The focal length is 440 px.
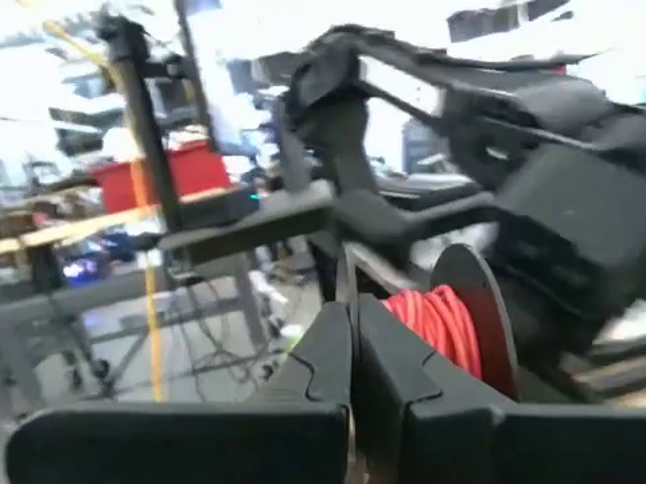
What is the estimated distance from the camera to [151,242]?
0.818 m

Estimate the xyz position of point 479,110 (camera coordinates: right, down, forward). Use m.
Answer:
(0.086, -0.072, 0.244)

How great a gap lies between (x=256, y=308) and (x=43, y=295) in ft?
3.262

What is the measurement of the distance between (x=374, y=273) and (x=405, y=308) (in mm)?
104

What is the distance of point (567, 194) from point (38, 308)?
2.251 meters

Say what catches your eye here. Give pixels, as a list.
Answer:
- black spool (463, 323)

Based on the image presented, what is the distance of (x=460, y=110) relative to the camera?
256 mm

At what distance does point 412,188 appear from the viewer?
97.2cm

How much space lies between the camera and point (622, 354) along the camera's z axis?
1.723 ft

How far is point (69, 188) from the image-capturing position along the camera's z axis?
1848mm

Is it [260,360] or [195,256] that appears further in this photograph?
[260,360]

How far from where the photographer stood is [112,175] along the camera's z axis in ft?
5.718

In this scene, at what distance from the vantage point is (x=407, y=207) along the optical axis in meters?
0.902

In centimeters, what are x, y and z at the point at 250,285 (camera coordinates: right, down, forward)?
(-33.8, 20.4, 201.9)

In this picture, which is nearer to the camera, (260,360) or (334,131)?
(334,131)

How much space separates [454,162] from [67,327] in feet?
7.805

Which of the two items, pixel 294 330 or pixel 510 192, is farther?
pixel 294 330

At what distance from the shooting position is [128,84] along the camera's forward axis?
0.766m
